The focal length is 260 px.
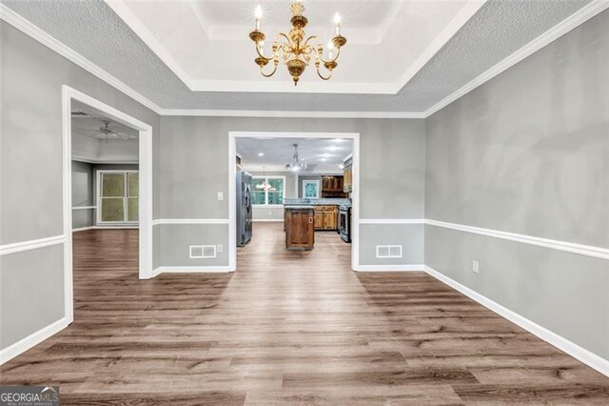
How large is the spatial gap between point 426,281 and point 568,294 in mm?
1769

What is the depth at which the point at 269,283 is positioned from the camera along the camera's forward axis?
3701 mm

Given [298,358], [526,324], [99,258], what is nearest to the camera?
[298,358]

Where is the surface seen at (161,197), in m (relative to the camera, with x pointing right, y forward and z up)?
(-2.26, 4.14, 0.08)

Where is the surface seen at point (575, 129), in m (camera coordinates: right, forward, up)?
(2.07, 2.00, 0.56)

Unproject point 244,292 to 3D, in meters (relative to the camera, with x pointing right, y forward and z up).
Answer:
(-0.77, 3.35, -1.14)

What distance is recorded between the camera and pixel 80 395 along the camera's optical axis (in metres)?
1.60

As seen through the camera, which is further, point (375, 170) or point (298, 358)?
point (375, 170)

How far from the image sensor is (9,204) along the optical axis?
1957mm

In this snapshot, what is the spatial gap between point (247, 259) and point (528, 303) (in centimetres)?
417

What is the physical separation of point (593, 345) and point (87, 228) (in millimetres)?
12469

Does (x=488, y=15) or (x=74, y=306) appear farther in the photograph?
(x=74, y=306)

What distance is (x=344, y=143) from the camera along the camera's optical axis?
7.08 metres

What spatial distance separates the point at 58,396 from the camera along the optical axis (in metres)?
1.58

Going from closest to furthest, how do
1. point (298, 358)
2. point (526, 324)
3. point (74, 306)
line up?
point (298, 358)
point (526, 324)
point (74, 306)

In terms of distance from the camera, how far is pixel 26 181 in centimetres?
209

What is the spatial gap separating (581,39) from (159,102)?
456 cm

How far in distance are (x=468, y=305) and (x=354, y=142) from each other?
8.97 ft

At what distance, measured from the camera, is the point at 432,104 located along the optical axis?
12.5 feet

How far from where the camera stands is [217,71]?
327 cm

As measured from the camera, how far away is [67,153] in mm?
2467

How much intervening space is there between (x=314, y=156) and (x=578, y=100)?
7.40m

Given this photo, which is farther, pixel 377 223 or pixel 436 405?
pixel 377 223
